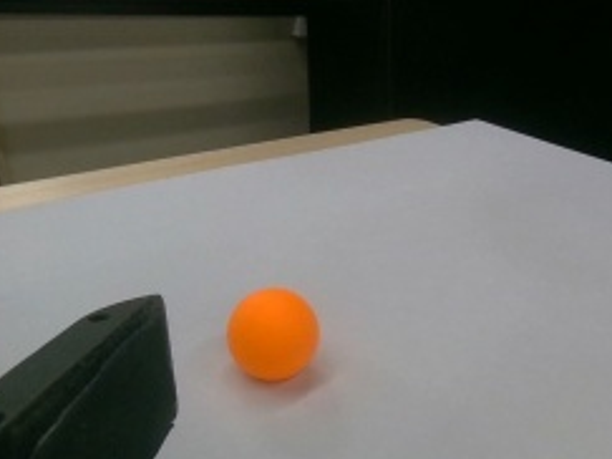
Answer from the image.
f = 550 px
The span of the orange ping-pong ball seen at (273, 329) from edge to edge is 3.9 cm.
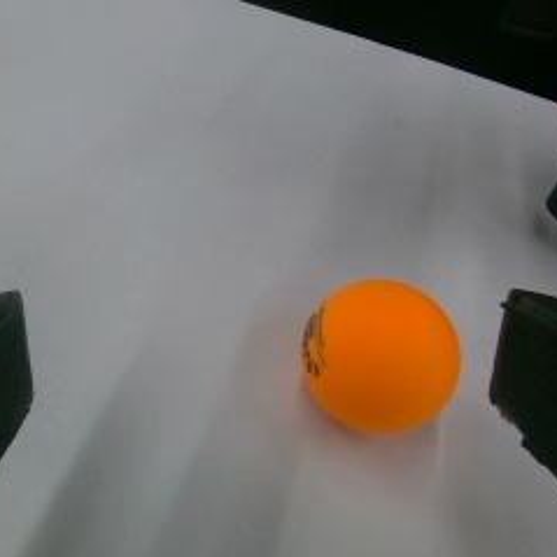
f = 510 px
The span of the orange ball from edge to edge is 3.7 cm.
